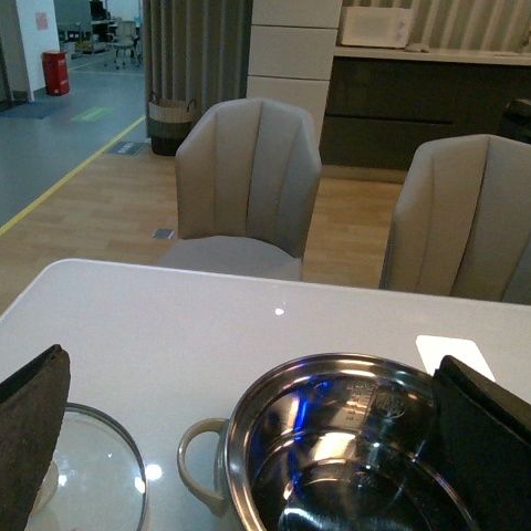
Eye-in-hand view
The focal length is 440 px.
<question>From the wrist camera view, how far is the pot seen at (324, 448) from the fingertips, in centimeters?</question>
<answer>The fingertips are 37 cm from the pot seen at (324, 448).</answer>
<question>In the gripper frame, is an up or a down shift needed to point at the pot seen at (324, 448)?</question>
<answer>To aim directly at the pot seen at (324, 448), the end effector must shift, in its own frame, down.</answer>
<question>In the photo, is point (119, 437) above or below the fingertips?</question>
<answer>Point (119, 437) appears below the fingertips in the photo.</answer>
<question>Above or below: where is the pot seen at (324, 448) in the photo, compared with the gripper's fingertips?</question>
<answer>In the photo, the pot seen at (324, 448) is below the gripper's fingertips.</answer>
